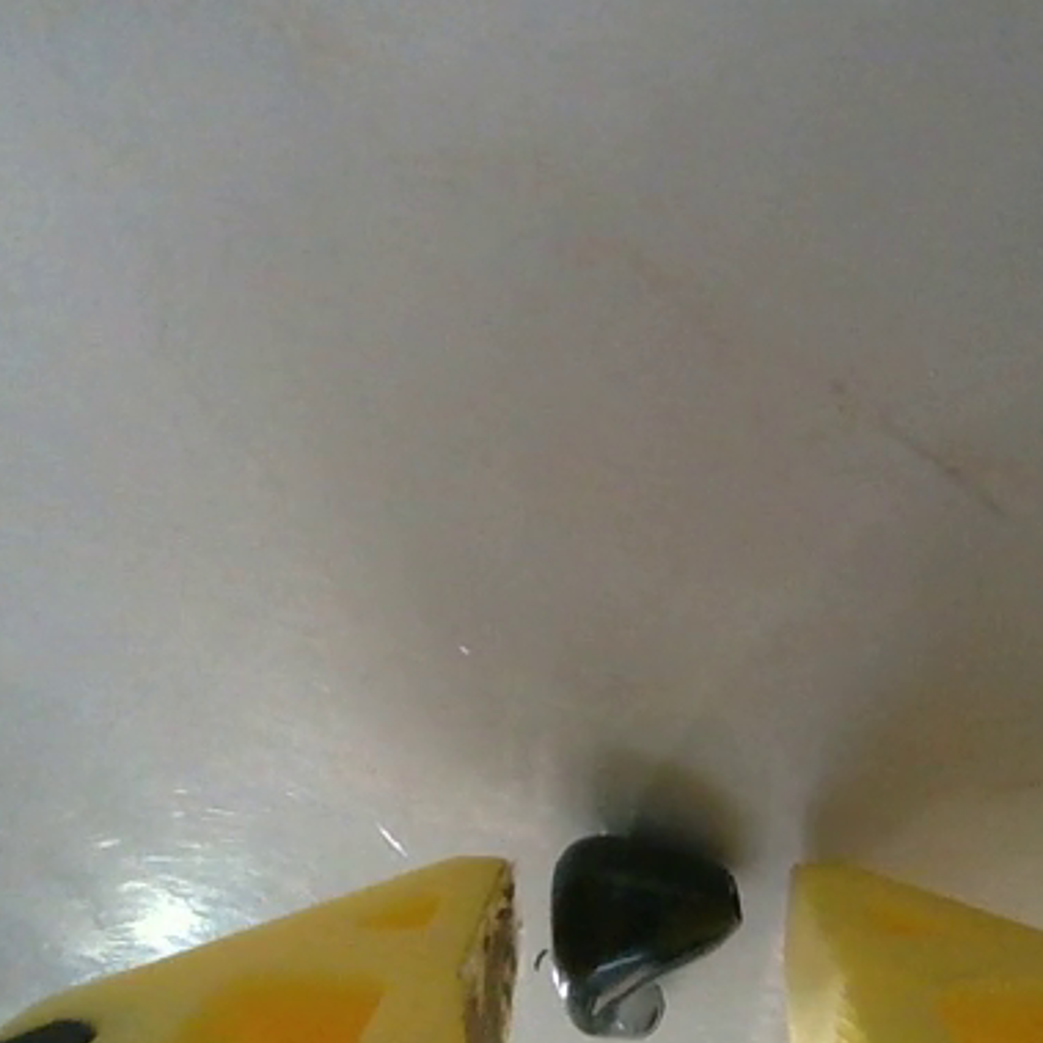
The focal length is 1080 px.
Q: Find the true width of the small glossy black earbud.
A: 0.7 inches.
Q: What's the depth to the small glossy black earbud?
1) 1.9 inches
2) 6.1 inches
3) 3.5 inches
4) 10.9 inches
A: 3
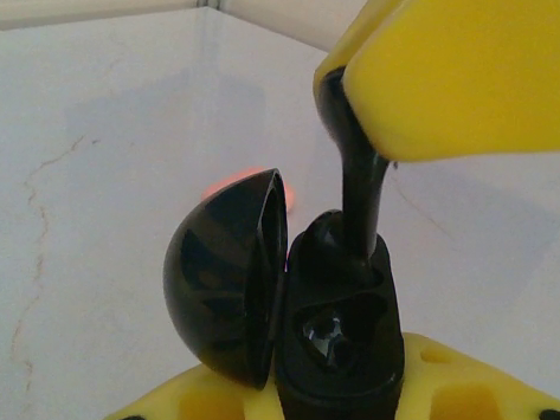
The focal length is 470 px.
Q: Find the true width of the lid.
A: 0.8 inches.
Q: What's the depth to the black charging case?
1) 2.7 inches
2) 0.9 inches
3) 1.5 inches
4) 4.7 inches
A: 1
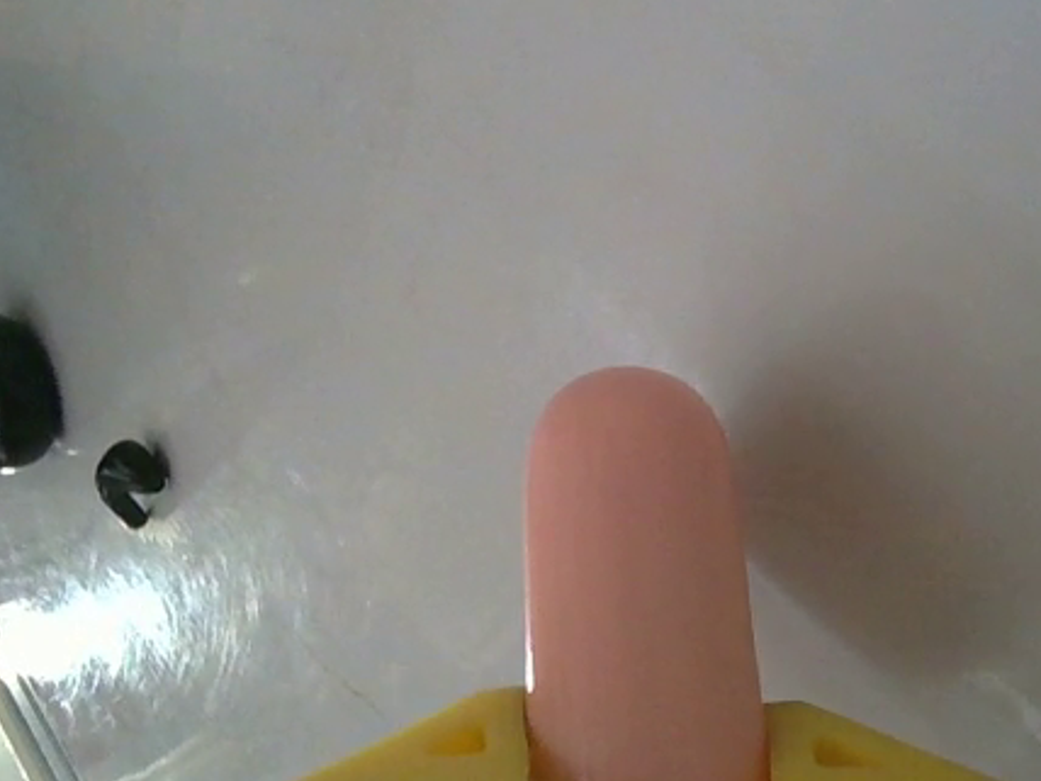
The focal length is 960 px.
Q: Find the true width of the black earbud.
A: 0.6 inches.
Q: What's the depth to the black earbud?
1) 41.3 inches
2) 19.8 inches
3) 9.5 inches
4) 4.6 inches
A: 3
